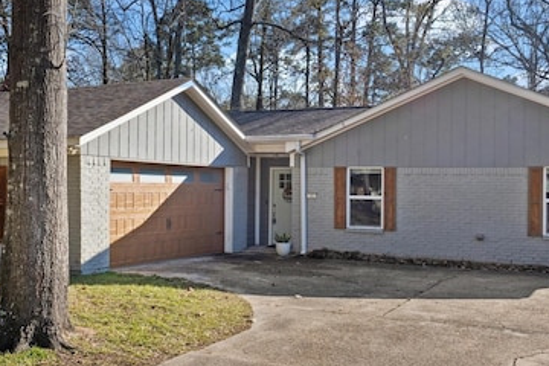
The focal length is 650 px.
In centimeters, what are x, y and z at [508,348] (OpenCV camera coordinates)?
(238, 169, 670)

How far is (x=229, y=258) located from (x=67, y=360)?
8.65 metres

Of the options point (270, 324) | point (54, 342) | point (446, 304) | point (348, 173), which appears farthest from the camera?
point (348, 173)

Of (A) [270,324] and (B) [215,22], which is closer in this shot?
(A) [270,324]

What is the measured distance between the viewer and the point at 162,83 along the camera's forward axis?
44.4 feet

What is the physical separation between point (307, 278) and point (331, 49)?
18.6 metres

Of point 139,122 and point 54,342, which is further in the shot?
point 139,122

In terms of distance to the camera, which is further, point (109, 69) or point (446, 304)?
point (109, 69)

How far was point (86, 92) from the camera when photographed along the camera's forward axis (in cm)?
1432

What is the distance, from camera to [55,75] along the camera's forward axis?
5.90 m

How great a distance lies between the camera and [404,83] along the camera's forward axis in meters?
28.3

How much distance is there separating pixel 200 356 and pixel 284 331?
1.36m

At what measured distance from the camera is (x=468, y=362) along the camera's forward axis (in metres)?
6.13

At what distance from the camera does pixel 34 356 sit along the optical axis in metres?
5.55

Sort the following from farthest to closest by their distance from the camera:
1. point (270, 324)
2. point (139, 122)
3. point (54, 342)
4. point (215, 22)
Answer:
point (215, 22) → point (139, 122) → point (270, 324) → point (54, 342)

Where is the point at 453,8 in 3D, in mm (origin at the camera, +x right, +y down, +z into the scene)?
(7764, -7581, 28601)

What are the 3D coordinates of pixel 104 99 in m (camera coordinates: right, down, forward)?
(-3.46, -1.69, 13.12)

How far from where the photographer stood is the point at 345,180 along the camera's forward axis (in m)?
14.8

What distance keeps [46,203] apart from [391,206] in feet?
31.7

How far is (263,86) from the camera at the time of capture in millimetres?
31722

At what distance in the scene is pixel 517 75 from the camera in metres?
28.7

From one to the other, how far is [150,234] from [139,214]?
0.56 m

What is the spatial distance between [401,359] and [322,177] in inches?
353
